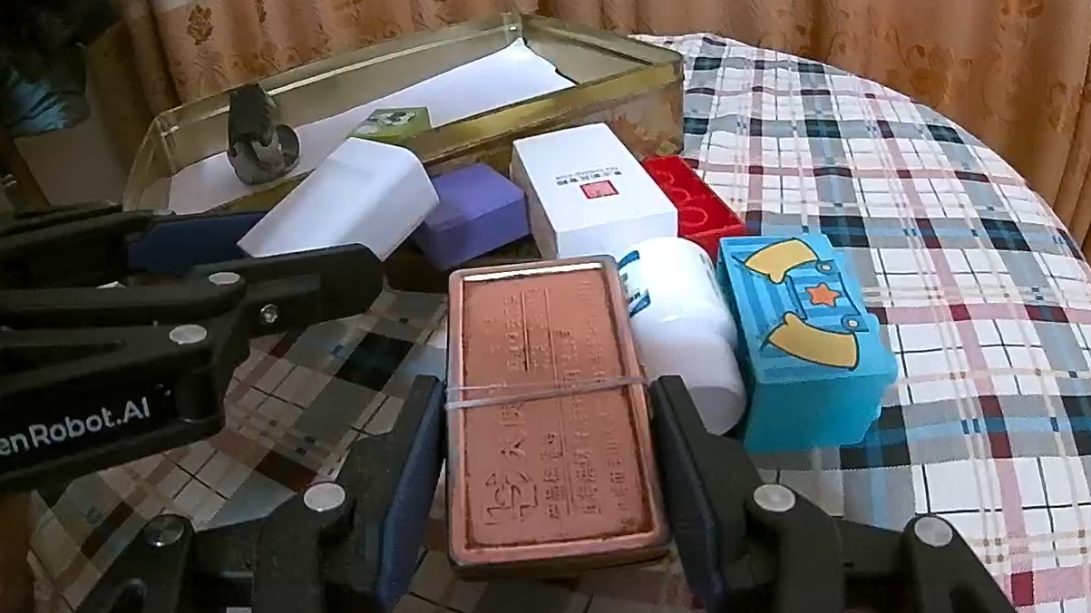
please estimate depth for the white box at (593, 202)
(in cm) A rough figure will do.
Around 18 cm.
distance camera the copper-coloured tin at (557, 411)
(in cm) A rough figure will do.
Around 11 cm.
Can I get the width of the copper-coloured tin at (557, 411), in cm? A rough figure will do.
Around 4 cm.
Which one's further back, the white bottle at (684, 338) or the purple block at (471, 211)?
The purple block.
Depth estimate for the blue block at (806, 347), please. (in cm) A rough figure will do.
Around 13 cm.
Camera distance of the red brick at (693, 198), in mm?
Around 214 mm.
